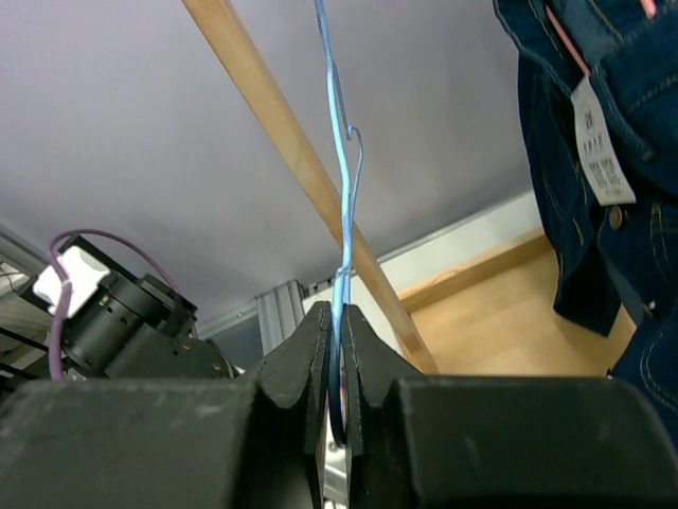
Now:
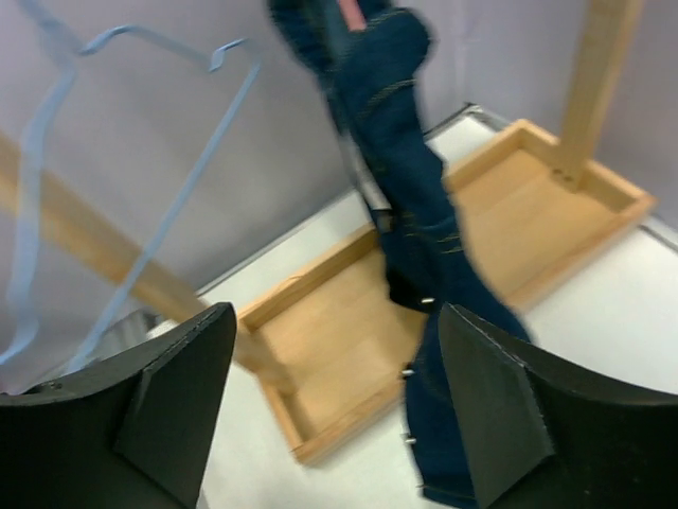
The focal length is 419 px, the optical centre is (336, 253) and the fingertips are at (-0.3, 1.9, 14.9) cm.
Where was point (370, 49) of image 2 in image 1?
[670, 29]
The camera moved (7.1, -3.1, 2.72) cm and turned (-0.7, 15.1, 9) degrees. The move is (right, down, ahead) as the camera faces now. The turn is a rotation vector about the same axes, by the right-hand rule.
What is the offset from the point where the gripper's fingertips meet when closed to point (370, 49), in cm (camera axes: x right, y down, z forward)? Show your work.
In image 1: (670, 29)
Lens distortion: small
Without the rotation = (670, 29) rotated by (0.7, -15.1, -9) degrees = (488, 19)
Shift in x = 488 - 370 = 118 px
Pixels from centre = 488 - 336 = 152 px
Depth = (focal length · move right - pixels from centre · move ahead) / shift = (419 · 7.1 - 152 · 2.72) / 118 = (2974.9 - 413.44) / 118 = 2561.46 / 118 = 21.7 cm
Right of the camera = (x - centre x) · depth / focal length = (370 - 336) · 21.7 / 419 = 1.8 cm
Down from the camera = (y - centre y) · depth / focal length = (49 - 253) · 21.7 / 419 = -10.6 cm
From the fingertips = (right, down, depth) - fingertips = (1.8, -10.6, 21.7) - (-0.3, 1.9, 14.9) = (2.1, -12.5, 6.8) cm
Between the fingers? no
